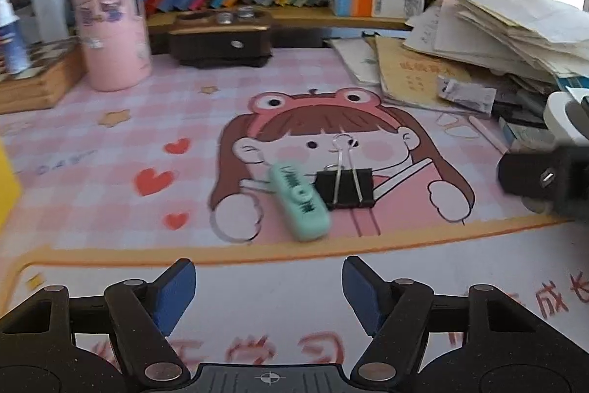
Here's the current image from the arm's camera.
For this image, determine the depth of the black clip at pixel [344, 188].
9.9 inches
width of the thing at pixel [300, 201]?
1.0 inches
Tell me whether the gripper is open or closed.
The gripper is open, with a wide gap between its two fingers.
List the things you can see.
Gripper, cartoon desk mat, mint green object, black binder clip, pink bottle, dark box, papers
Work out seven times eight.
Seven times eight is 56.
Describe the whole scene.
A robot gripper faces a desk covered by a pink and white checked mat with a cartoon girl in a frog-eyed headband. A mint green object with dark lettering and a black binder clip lie on the drawing. Stacked papers, a pink bottle and other clutter sit around the far edges.
